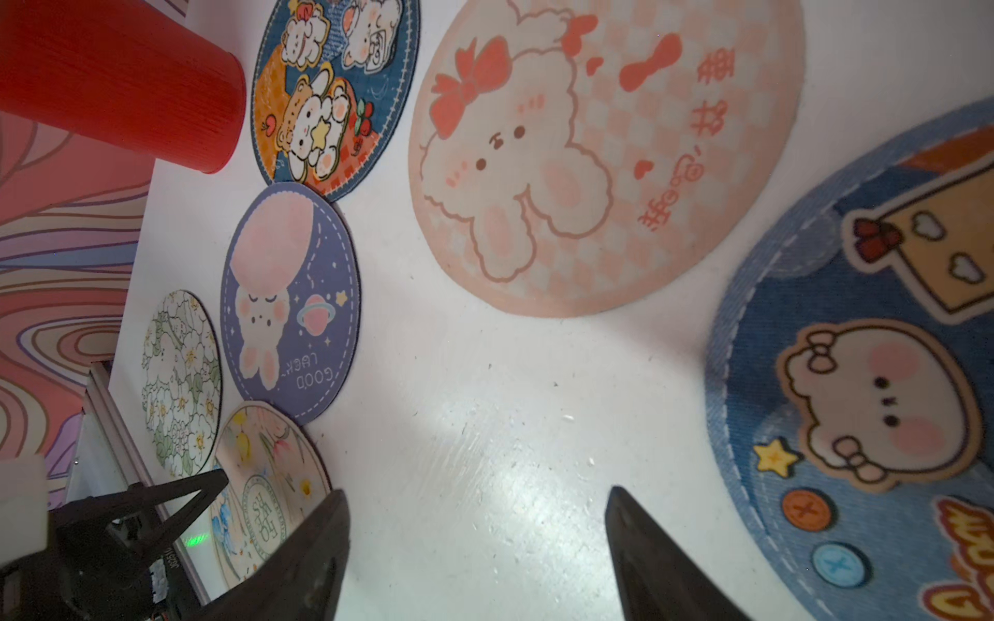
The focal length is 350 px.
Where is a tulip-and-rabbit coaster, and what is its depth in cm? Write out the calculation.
Position in the image: (605, 117)
Edge pixels: (409, 158), (778, 158)
Apparent size = 778 − 409 = 369 px
True size ≈ 18.1 cm
Distance from the camera = focal length × true size / apparent size = 350 × 18.1 / 369 = 17.2 cm
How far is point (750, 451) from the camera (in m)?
0.131
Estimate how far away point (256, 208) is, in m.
0.297
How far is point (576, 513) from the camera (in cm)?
16.2
